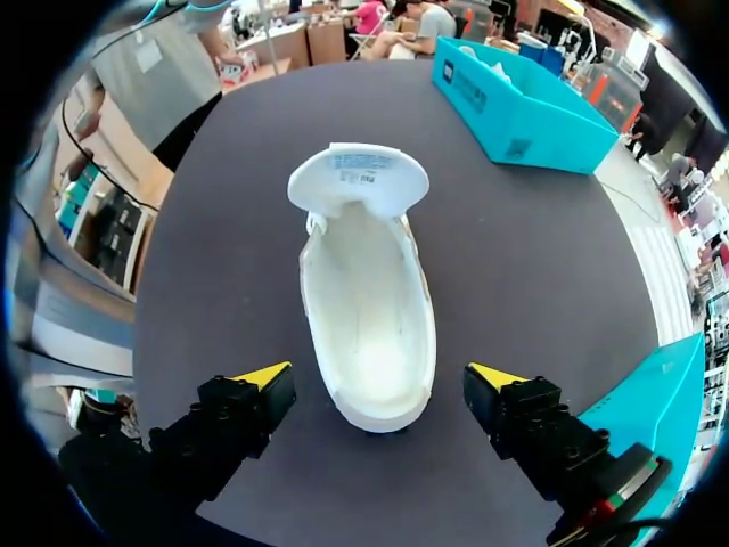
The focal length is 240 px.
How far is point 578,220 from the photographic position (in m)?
0.303

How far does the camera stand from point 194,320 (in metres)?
0.245

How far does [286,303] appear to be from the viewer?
0.255 metres

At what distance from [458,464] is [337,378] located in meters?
0.182

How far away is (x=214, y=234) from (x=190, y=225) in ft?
0.238

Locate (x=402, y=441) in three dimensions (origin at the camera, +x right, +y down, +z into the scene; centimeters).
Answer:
(2.3, 16.4, 20.3)

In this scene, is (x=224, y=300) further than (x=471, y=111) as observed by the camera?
No

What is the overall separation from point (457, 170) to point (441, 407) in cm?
32.4

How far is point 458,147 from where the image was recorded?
35.0cm

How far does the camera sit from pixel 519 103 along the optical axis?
0.222m

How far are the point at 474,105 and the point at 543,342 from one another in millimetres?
406

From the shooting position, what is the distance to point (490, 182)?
32.1 cm

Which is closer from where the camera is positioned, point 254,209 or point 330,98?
point 254,209

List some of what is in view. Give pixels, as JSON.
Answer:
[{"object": "tongue", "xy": [360, 182]}, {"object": "sneaker", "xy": [369, 309]}]

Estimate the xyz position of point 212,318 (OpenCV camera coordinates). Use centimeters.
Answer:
(-21.2, 4.8, 24.7)

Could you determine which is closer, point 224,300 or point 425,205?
point 224,300

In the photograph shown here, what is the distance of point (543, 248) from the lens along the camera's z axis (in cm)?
28.1

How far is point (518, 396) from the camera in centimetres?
6.6
